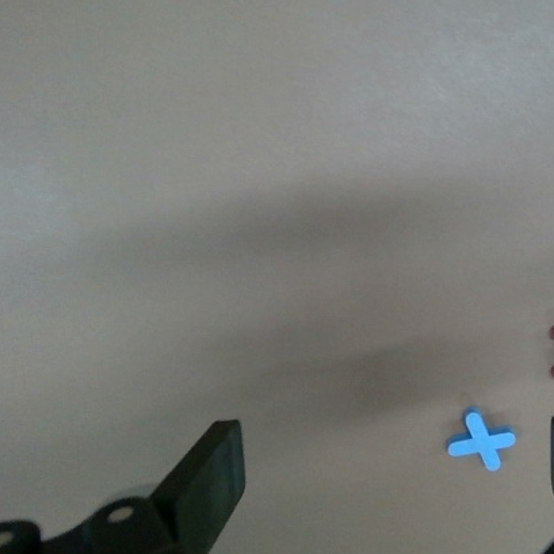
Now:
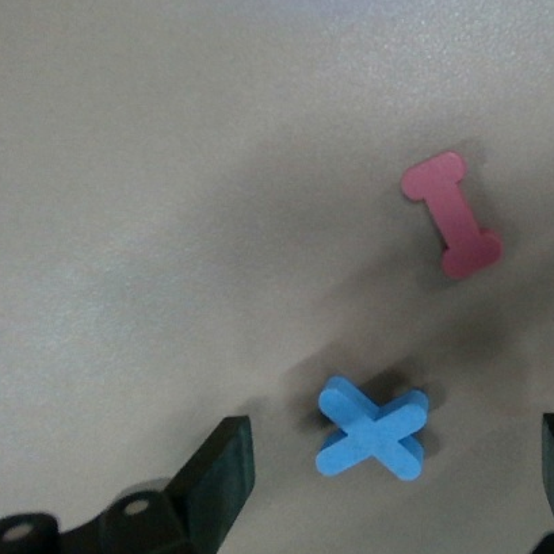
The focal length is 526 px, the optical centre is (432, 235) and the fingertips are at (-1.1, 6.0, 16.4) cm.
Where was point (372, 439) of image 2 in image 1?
[482, 444]
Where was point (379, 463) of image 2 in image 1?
[480, 457]
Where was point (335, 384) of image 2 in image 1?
[475, 410]
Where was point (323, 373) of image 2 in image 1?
[470, 403]
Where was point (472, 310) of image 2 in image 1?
out of view
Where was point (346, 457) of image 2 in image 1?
[465, 448]
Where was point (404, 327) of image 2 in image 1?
[520, 394]
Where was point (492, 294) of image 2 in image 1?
out of view
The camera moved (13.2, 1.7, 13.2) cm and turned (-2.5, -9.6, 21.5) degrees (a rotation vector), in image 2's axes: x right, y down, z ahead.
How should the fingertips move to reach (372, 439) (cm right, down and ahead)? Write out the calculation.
Same point in image 1: (482, 444)
Lens distortion: small
Without the rotation = (482, 444) rotated by (2.5, 9.6, -21.5) degrees = (642, 376)
Parallax in x = 642 − 372 = 270 px
Pixels from centre = 642 − 432 = 210 px
Depth = (focal length × move right − pixels from centre × move ahead) ÷ parallax = (526 × 13.2 − 210 × 13.2) ÷ 270 = (6943.2 − 2772) ÷ 270 = 4171.2 ÷ 270 = 15.4 cm
Right of the camera = (x − centre x) × depth ÷ focal length = (372 − 432) × 15.4 ÷ 526 = -1.8 cm
Down from the camera = (y − centre y) × depth ÷ focal length = (439 − 235) × 15.4 ÷ 526 = 6.0 cm
From the fingertips = (right, down, depth) − fingertips = (-1.8, 6.0, 15.4) − (-1.1, 6.0, 16.4) = (-0.7, 0.0, -1.0) cm
Is that point where the fingertips would close? yes
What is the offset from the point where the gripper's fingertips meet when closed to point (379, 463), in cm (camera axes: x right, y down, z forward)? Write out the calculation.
Same point in image 1: (480, 457)
Lens distortion: small
Without the rotation = (480, 457) rotated by (2.5, 9.6, -21.5) degrees = (645, 389)
Parallax in x = 645 − 379 = 266 px
Pixels from centre = 645 − 432 = 213 px
Depth = (focal length × move right − pixels from centre × move ahead) ÷ parallax = (526 × 13.2 − 213 × 13.2) ÷ 266 = (6943.2 − 2811.6) ÷ 266 = 4131.6 ÷ 266 = 15.5 cm
Right of the camera = (x − centre x) × depth ÷ focal length = (379 − 432) × 15.5 ÷ 526 = -1.6 cm
Down from the camera = (y − centre y) × depth ÷ focal length = (463 − 235) × 15.5 ÷ 526 = 6.7 cm
From the fingertips = (right, down, depth) − fingertips = (-1.6, 6.7, 15.5) − (-1.1, 6.0, 16.4) = (-0.5, 0.7, -0.9) cm
Is that point where the fingertips would close? yes
